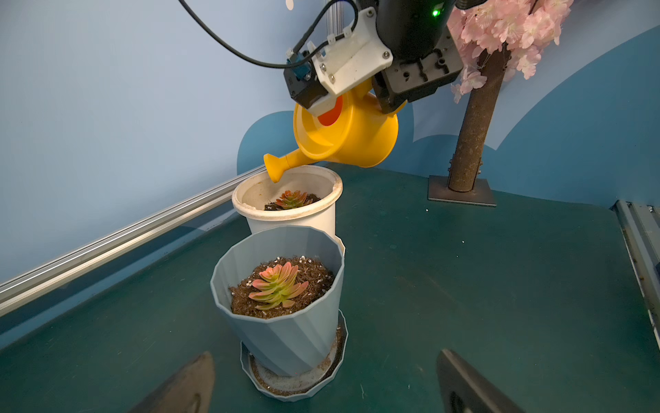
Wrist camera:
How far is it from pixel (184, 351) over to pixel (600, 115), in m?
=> 0.83 m.
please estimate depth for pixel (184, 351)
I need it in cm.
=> 30 cm.
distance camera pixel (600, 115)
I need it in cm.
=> 46 cm.
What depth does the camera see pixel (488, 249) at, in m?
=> 0.42 m.
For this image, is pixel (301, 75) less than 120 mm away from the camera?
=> No.
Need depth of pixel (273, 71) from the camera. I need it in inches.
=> 22 in.
